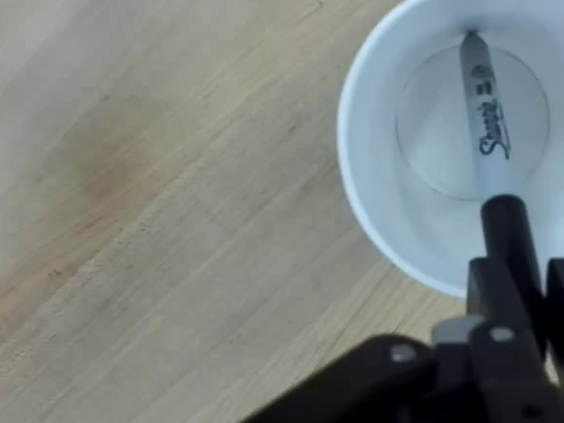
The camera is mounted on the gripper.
Input: The Sharpie marker located at 493,138 is how far from the camera?
Output: The camera is separated from the Sharpie marker located at 493,138 by 18.8 cm.
Input: I'd like the distance from the camera to the spot at 151,37.
Output: The spot at 151,37 has a depth from the camera of 30.4 cm.
Input: quick q: the spot at 163,357 under 80 cm from the cam?
Output: yes
Input: Camera distance of the spot at 115,315?
Output: The spot at 115,315 has a depth from the camera of 32.6 cm.
Input: At what distance from the camera does the spot at 252,27 appear?
Output: The z-distance from the camera to the spot at 252,27 is 29.6 cm.
Input: Depth of the spot at 208,62 from the viewer?
Output: The picture puts the spot at 208,62 at a depth of 30.1 cm.
